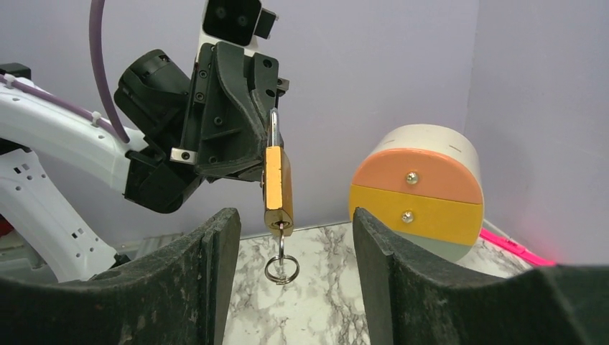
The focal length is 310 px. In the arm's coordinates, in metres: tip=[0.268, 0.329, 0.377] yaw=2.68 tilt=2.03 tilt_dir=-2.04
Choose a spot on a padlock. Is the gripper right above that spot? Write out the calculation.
Padlock: at (277, 187)
Where the gripper would land: (295, 213)
Offset right in the image ≈ -0.006 m
Offset up in the image ≈ -0.011 m (measured in the arm's xy plane; from this camera angle, the point appears above the landing spot)
Image right, in the arm's axes = (cos(yaw), sin(yaw)) = (cos(2.68), sin(2.68)) = (-0.895, 0.445)
Image up, in the arm's axes = (-sin(yaw), cos(yaw)) = (-0.445, -0.895)
Move = offset right × image right + offset up × image up = -0.006 × (-0.895, 0.445) + (-0.011) × (-0.445, -0.895) = (0.010, 0.007) m
Goal = tip + move = (0.268, 0.329) + (0.010, 0.007) = (0.278, 0.336) m
Length of the move = √(0.010² + 0.007²) = 0.012 m
Lined up (within 0.02 m)? 0.012 < 0.02, so yes
